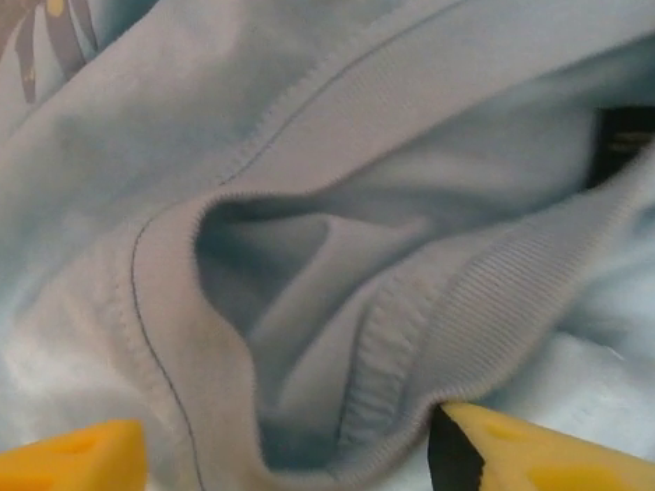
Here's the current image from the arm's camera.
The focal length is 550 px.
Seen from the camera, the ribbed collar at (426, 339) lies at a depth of 10.5 cm.
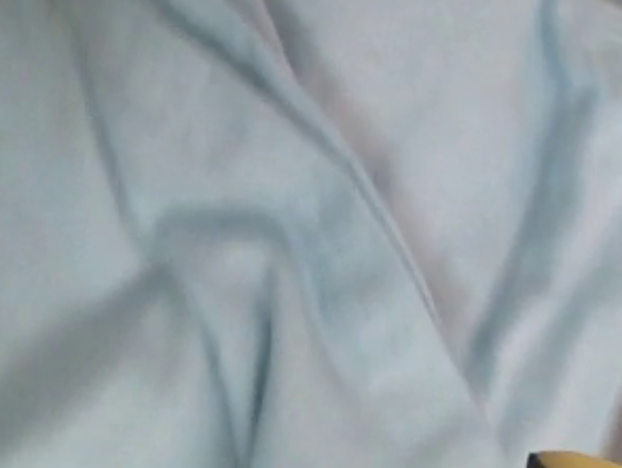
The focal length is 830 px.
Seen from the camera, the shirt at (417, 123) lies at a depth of 22.0 cm.
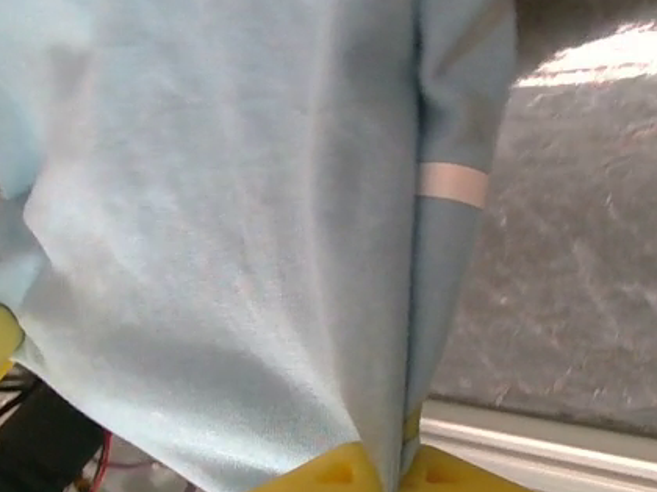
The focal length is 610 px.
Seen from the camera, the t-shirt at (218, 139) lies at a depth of 16.4 cm.
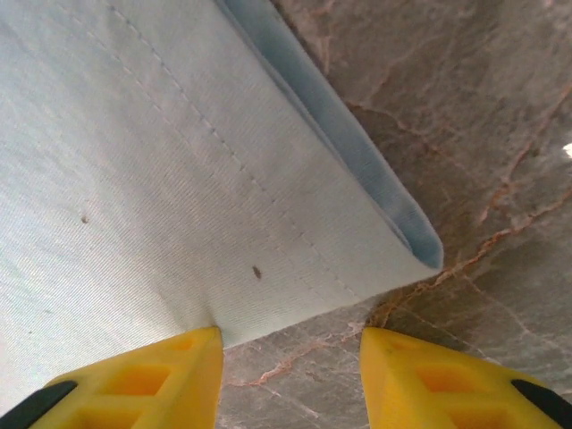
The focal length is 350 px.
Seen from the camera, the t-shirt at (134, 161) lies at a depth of 7.7 cm.
